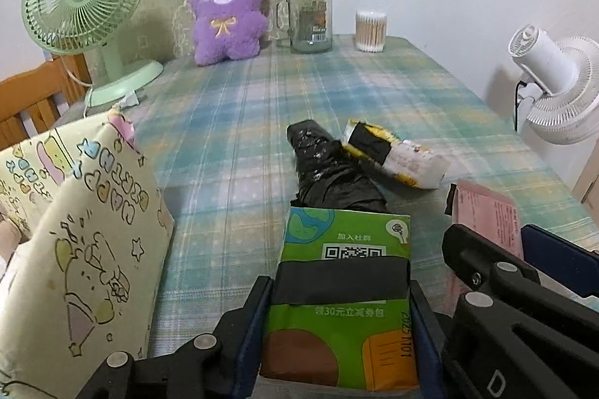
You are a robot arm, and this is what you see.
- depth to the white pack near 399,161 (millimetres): 202
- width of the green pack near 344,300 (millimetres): 47
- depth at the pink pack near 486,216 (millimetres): 141
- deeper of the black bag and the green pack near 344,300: black bag
